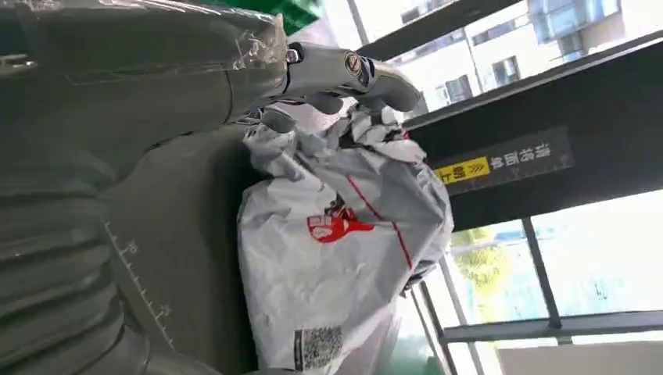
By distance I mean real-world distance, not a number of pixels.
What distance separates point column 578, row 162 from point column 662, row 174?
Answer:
approximately 2.3 inches
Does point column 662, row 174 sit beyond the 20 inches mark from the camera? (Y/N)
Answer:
N
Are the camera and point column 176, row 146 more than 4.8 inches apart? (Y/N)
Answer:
Y
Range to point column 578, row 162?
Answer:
approximately 11.3 inches
